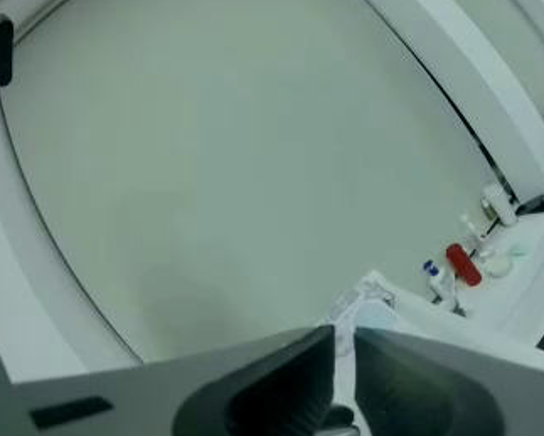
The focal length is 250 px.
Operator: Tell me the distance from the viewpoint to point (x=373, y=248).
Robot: 30.9 inches
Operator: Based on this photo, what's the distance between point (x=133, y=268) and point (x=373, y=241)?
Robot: 30.0 inches
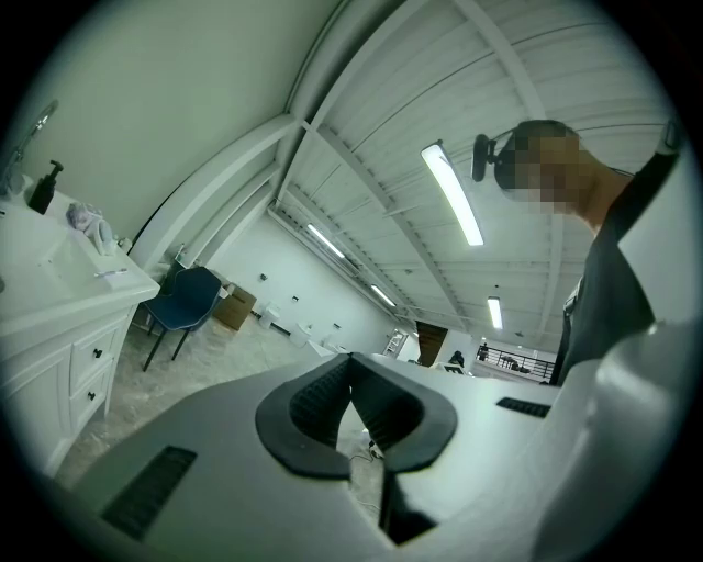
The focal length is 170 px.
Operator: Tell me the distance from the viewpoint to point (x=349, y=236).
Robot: 141.1 inches
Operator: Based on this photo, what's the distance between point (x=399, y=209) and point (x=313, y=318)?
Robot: 152.3 inches
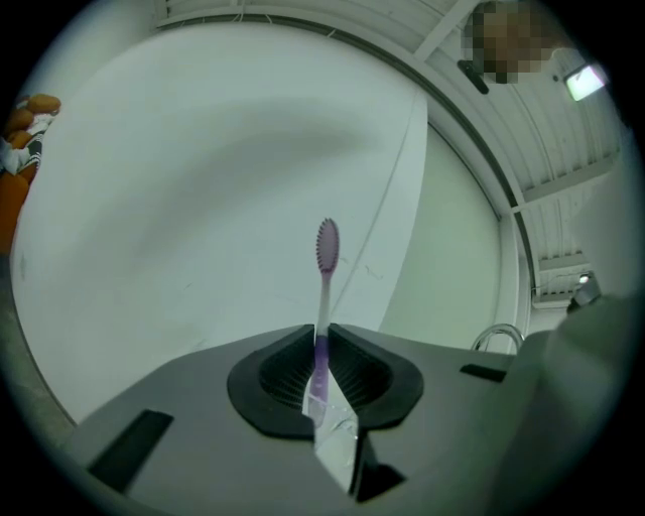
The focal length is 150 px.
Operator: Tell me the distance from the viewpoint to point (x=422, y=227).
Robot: 22.0 inches
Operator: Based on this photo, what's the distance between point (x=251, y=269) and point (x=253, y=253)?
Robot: 0.9 inches
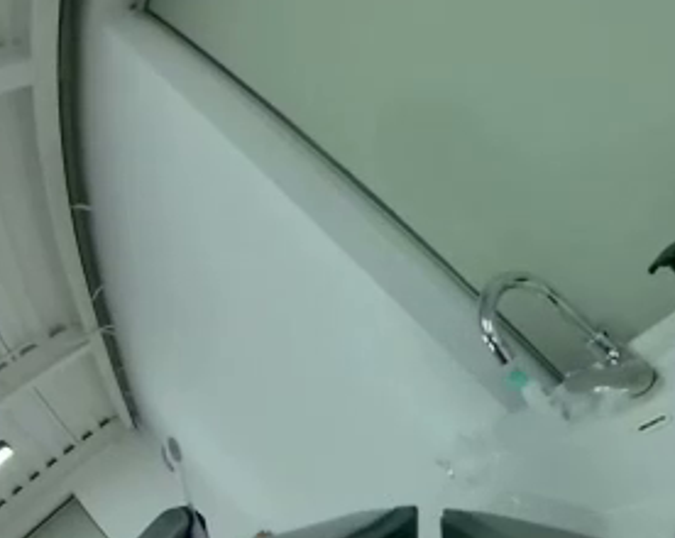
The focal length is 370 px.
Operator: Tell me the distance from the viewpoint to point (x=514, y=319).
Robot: 27.9 inches
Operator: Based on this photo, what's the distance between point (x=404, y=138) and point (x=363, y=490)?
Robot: 44.0 inches
